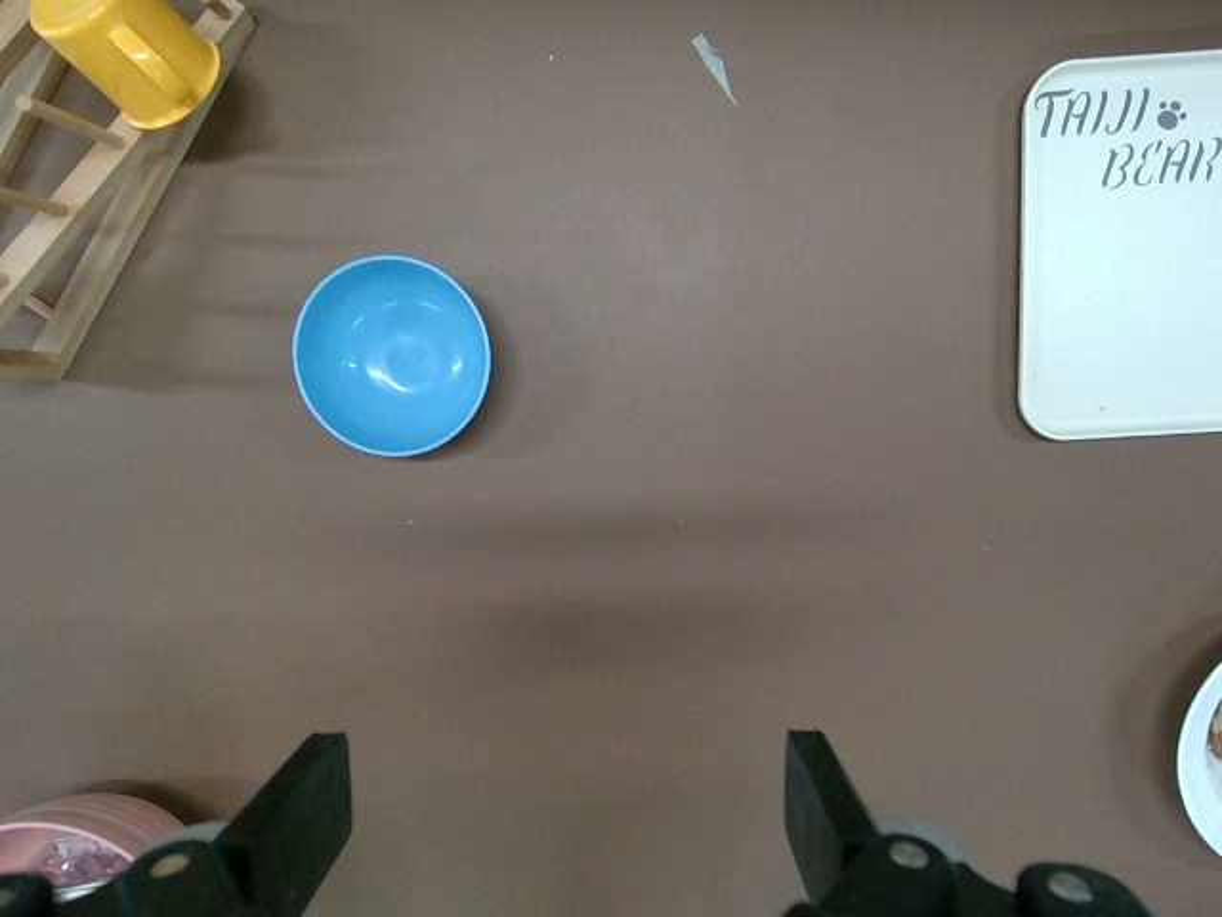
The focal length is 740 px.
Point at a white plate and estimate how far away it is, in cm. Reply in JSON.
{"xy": [1121, 132], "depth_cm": 52.1}
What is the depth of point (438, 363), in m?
0.539
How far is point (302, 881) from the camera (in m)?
0.127
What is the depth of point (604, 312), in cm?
54.4
